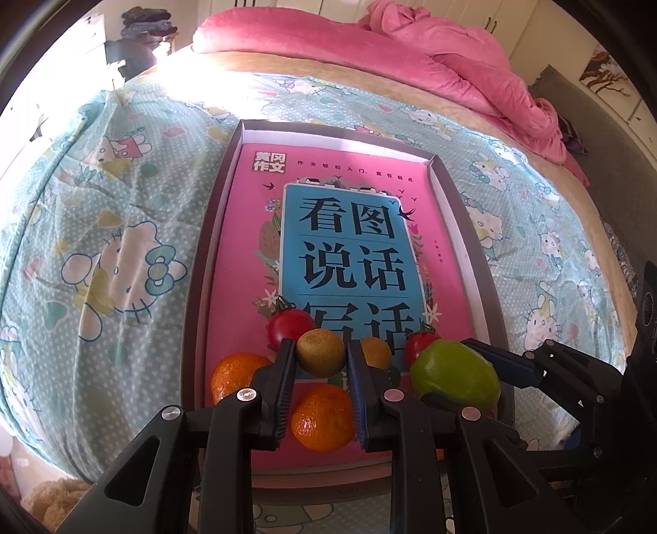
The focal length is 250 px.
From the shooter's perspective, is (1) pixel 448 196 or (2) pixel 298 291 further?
(1) pixel 448 196

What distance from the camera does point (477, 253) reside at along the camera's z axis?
201 millimetres

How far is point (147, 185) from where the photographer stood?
0.619 ft

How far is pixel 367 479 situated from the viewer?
11.7 centimetres

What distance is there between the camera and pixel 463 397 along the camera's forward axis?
9.9 centimetres

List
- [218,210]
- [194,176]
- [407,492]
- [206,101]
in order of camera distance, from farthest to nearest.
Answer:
1. [206,101]
2. [194,176]
3. [218,210]
4. [407,492]

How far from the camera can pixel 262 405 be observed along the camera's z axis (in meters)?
0.075

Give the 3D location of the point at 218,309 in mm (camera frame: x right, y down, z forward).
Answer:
(-69, 18, 157)

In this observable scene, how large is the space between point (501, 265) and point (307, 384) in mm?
254

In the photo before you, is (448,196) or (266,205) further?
(448,196)

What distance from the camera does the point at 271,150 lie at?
0.230 metres

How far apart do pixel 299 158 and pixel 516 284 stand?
28.7 centimetres

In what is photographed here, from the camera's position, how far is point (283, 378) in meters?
0.090

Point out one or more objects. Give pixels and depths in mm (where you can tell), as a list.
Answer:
- small brownish-green fruit (320,352): 112 mm
- shallow box (214,230): 168 mm
- pink book (246,255): 177 mm
- cartoon-cat sheet (103,214)

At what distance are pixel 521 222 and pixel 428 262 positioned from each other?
26.1cm

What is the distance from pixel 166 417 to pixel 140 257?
0.148m

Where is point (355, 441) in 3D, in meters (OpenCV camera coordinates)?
(0.021, 0.102, 0.138)

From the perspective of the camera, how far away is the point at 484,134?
0.414 meters
